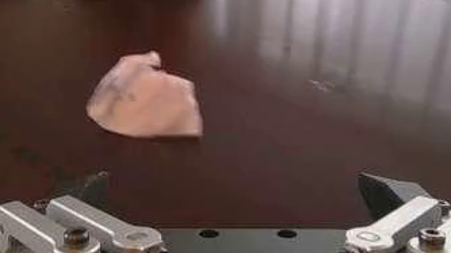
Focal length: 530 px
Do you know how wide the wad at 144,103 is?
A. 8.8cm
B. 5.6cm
B. 5.6cm
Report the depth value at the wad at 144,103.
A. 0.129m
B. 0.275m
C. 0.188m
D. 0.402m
B. 0.275m
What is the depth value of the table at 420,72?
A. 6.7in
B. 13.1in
B. 13.1in
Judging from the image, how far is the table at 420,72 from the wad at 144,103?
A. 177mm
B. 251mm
A. 177mm
